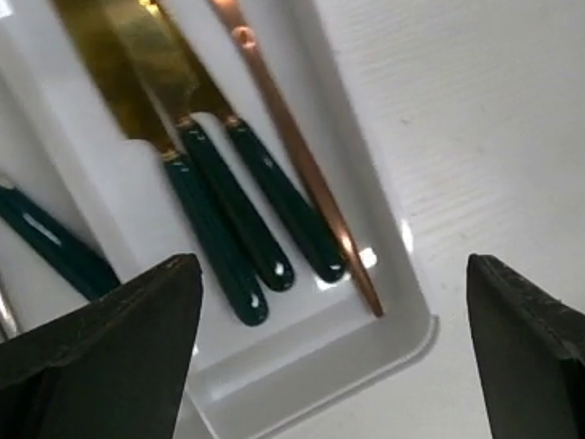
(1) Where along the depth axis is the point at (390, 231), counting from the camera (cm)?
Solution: about 28.3 cm
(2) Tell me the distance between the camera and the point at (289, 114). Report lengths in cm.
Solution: about 25.5 cm
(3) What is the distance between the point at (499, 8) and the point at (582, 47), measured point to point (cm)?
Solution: about 4.9 cm
